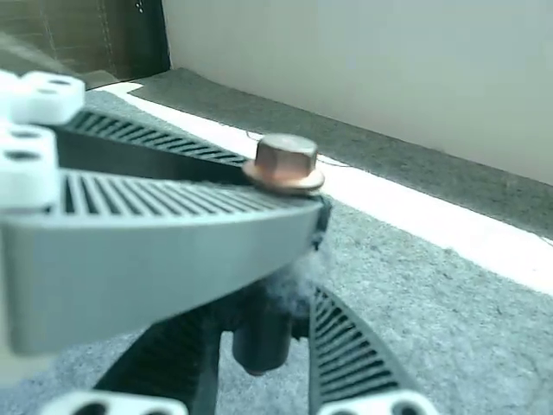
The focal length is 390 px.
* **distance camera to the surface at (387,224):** 35.4cm.
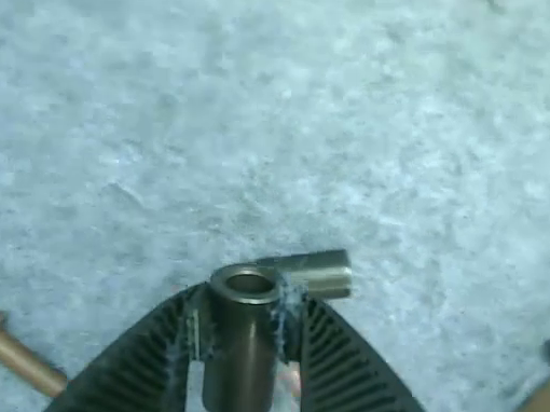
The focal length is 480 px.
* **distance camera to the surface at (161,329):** 10.6cm.
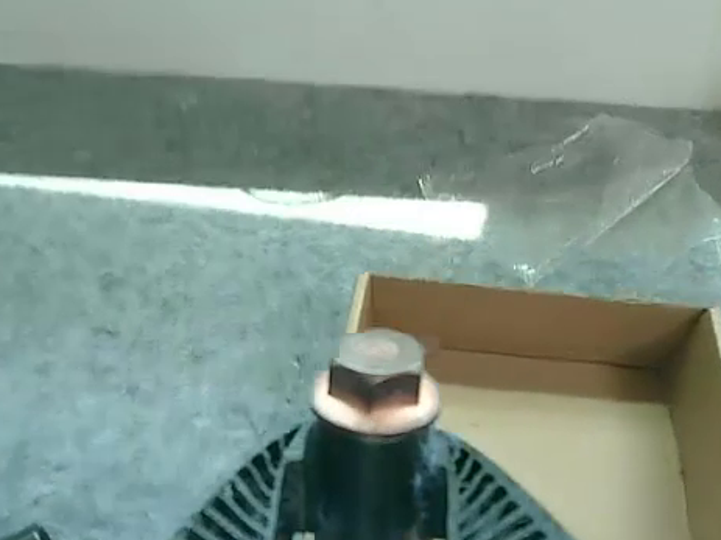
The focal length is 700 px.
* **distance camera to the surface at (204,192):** 39.5cm.
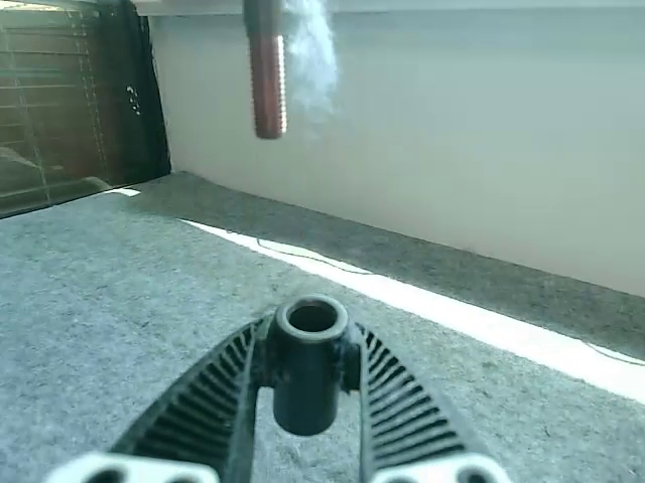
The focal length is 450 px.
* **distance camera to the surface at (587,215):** 42.6cm.
